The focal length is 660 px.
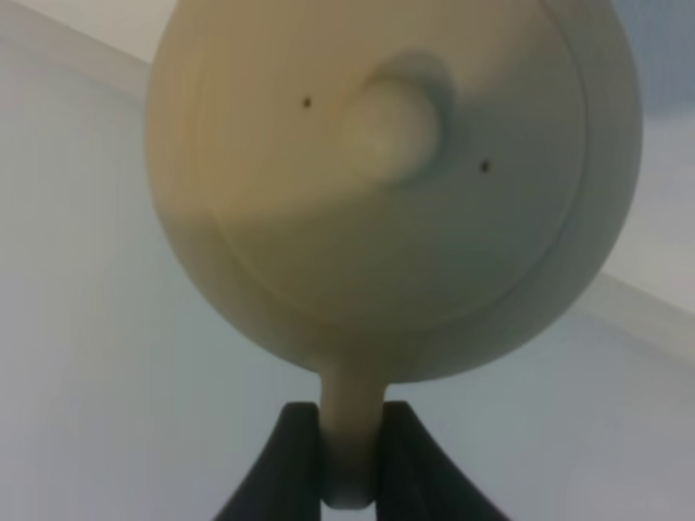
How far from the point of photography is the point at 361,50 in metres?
0.10

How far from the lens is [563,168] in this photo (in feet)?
0.37

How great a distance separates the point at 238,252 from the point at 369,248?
0.074 ft

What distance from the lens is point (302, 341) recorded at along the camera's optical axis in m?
0.12

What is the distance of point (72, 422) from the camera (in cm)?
32.9

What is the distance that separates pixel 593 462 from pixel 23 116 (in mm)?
323

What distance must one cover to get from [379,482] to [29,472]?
28.8 centimetres

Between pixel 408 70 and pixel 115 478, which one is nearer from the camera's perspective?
pixel 408 70

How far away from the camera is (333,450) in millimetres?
111

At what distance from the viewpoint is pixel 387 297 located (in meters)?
0.11

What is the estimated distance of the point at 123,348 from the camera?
0.32 meters

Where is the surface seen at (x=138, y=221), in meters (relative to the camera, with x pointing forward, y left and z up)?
(0.314, 0.102, 0.020)

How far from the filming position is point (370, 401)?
4.46 inches

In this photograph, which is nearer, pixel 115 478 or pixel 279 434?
pixel 279 434

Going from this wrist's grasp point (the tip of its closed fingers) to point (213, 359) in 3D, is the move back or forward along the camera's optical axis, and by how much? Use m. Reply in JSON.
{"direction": "forward", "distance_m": 0.199}

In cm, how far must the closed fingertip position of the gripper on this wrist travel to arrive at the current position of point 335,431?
1.4

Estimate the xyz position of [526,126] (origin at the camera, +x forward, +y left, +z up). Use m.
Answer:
(0.109, -0.029, 0.023)

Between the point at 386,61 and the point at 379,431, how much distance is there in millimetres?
61

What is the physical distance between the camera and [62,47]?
306 millimetres

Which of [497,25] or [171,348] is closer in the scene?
[497,25]

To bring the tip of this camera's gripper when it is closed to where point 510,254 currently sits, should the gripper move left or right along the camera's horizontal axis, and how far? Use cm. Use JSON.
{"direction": "right", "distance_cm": 2.4}

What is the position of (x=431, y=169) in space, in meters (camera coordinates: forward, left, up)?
(0.108, -0.013, 0.016)

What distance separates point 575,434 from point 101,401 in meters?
0.23

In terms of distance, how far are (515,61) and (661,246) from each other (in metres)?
0.24

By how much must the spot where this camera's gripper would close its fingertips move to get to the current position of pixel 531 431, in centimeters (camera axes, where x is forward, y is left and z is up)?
(20.7, -8.6, -5.3)
